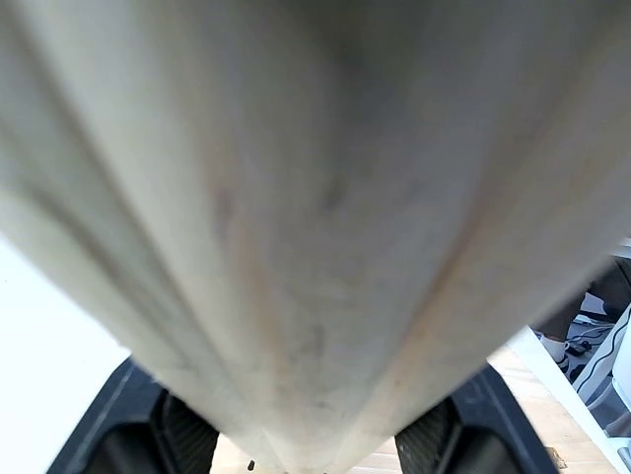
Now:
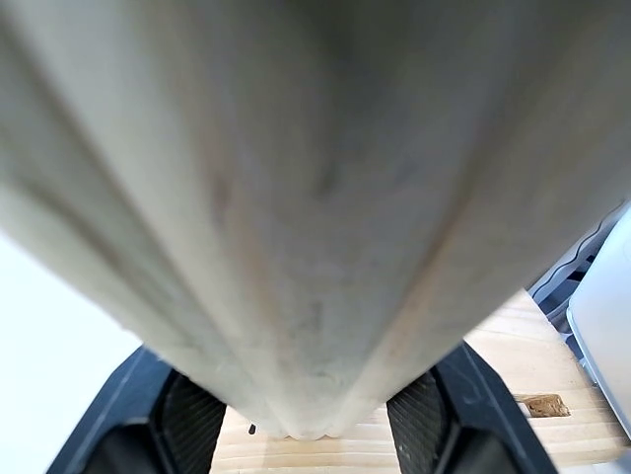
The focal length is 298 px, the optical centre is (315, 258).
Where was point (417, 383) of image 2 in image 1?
on the gripper
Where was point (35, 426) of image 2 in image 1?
out of view
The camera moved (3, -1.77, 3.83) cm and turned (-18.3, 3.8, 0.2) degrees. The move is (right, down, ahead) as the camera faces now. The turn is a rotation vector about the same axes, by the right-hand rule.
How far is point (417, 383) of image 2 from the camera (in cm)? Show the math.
Same point in image 1: it moves with the camera, so can't triangulate
Depth by eye ≈ 6.7 cm
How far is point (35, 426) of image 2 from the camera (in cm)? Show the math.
Same point in image 1: out of view, so can't triangulate
Depth by eye ≈ 13.8 cm
